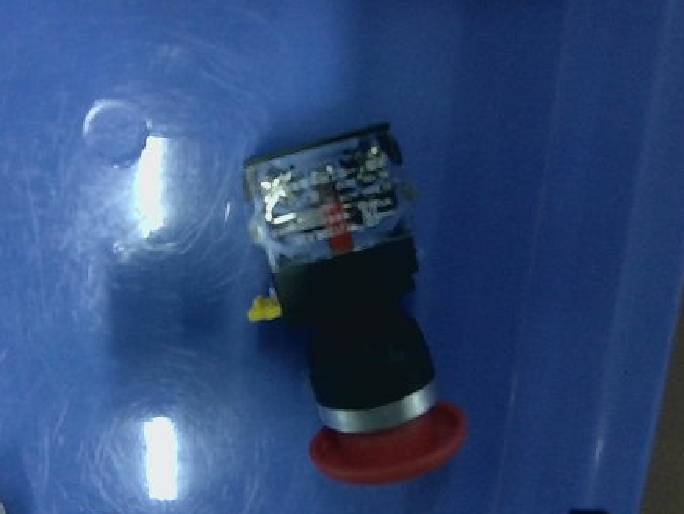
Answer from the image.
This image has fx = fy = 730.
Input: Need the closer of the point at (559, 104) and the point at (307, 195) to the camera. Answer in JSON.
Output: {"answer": "point at (307, 195)"}
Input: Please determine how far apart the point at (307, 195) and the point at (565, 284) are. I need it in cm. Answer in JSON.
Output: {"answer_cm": 7.2}
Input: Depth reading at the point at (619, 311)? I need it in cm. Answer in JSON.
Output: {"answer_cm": 17.6}
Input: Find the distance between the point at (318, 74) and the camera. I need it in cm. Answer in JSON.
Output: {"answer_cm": 17.9}
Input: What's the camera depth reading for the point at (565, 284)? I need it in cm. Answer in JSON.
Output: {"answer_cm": 18.7}
